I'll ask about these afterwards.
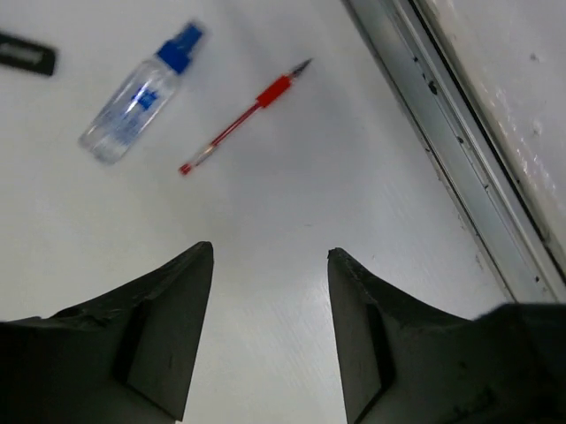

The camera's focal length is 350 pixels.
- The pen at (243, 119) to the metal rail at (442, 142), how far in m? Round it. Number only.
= 0.16
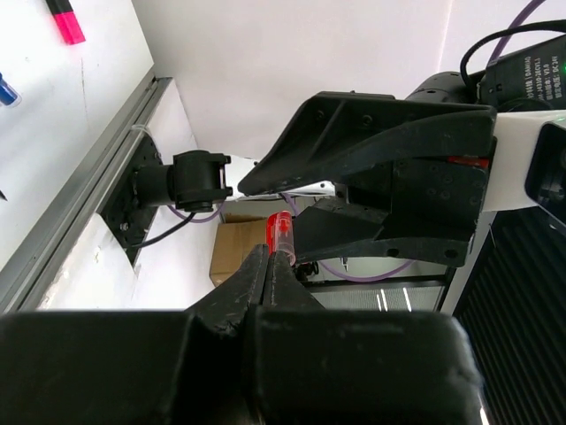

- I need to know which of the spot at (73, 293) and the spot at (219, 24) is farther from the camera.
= spot at (219, 24)
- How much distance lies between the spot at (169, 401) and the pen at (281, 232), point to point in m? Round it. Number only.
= 0.13
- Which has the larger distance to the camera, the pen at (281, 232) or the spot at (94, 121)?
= spot at (94, 121)
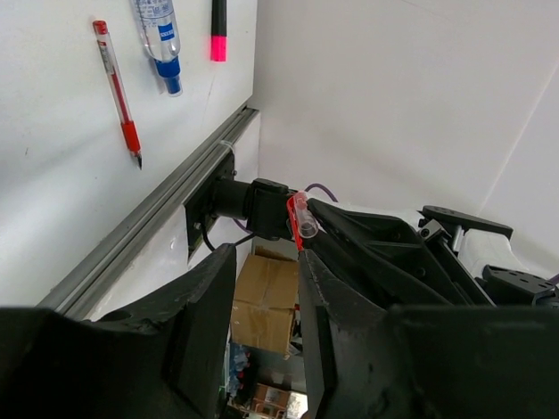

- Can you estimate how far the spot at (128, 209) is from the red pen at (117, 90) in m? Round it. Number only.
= 0.12
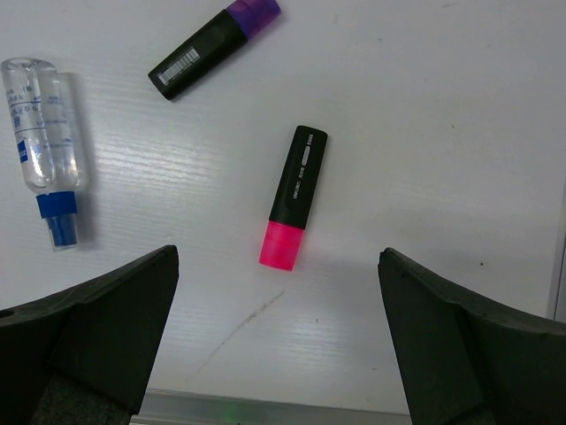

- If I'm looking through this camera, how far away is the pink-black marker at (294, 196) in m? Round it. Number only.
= 0.25
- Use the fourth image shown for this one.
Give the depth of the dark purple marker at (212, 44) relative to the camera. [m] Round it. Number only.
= 0.24
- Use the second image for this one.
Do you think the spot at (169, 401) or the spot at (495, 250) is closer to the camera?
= spot at (169, 401)
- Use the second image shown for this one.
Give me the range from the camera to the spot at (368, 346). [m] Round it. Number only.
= 0.03
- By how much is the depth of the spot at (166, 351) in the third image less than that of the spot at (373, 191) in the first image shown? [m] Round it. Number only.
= 0.22
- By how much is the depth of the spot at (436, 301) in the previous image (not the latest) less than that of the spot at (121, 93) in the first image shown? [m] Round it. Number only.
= 0.08
